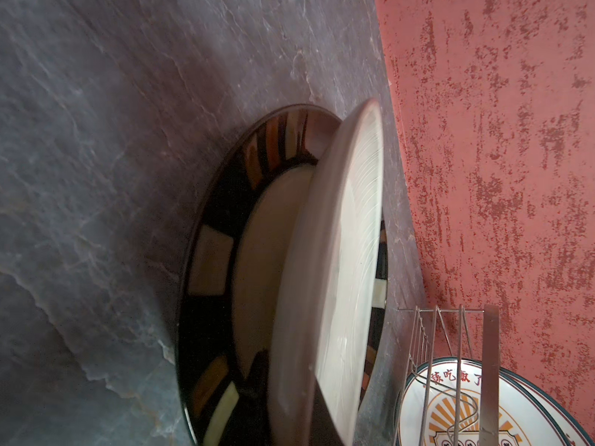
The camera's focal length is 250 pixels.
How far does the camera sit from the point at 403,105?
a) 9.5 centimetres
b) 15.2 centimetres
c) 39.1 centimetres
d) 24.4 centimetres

c

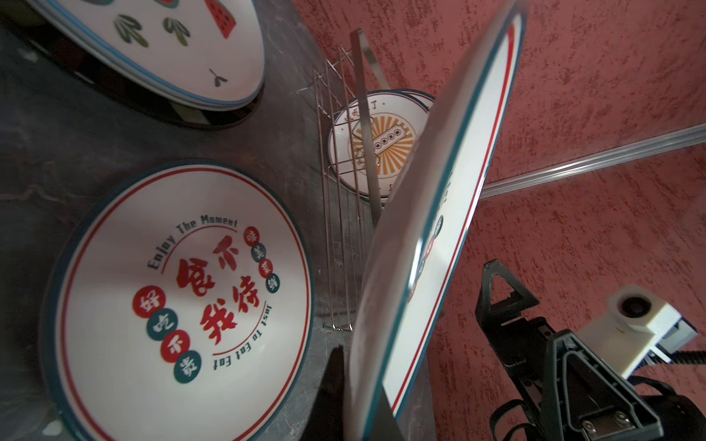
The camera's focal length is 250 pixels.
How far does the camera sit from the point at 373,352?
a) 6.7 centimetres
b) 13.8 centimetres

a

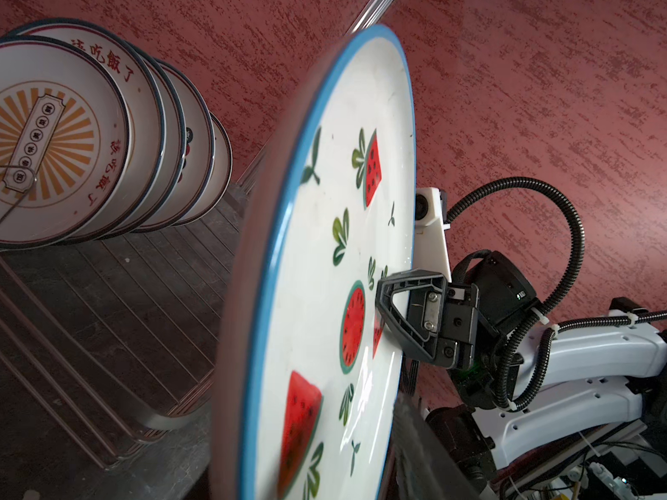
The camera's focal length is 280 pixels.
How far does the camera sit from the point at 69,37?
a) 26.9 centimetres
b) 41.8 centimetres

a

